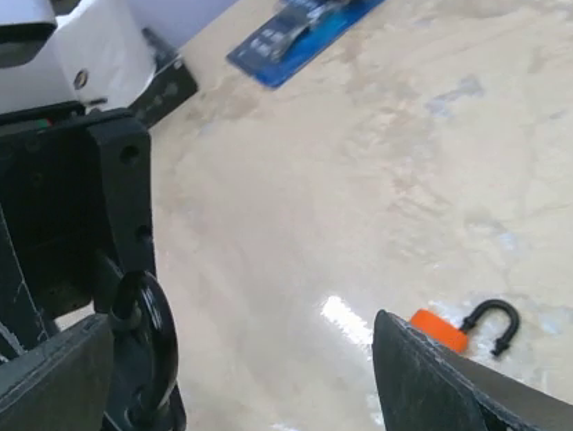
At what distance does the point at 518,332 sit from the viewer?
397 millimetres

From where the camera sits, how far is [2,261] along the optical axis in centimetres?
17.2

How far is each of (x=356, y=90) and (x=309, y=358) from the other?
0.289 m

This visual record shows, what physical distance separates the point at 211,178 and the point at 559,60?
0.346m

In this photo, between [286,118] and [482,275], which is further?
[286,118]

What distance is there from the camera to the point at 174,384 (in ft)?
0.665

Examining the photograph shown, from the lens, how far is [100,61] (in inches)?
21.84

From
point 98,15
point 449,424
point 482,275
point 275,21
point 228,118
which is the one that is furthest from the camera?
point 275,21

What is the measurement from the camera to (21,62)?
0.173 metres

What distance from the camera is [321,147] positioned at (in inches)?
21.70

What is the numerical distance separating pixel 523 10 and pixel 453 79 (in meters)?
0.106

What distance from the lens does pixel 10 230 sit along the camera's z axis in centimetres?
19.4

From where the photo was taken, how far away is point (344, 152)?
538 mm

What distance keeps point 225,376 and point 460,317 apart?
19.3 centimetres

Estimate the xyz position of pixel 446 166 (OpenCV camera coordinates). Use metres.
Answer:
(0.140, -0.042, 0.494)

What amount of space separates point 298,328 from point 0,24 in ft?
1.148

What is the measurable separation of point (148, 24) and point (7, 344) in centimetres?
58.1

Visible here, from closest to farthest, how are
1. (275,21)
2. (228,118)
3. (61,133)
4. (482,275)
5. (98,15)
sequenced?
(61,133) < (482,275) < (98,15) < (228,118) < (275,21)

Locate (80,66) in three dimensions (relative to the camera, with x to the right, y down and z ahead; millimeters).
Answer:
(-209, -150, 547)

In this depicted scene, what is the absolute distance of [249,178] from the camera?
1.826 feet

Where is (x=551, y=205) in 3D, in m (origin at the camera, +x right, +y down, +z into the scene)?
(0.208, -0.007, 0.444)

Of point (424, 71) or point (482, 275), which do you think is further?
point (424, 71)

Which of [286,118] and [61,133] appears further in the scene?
[286,118]
